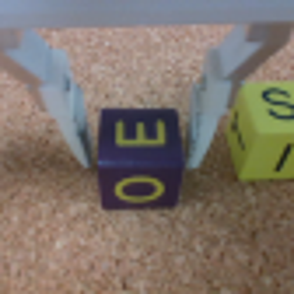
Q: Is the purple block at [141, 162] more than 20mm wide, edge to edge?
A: yes
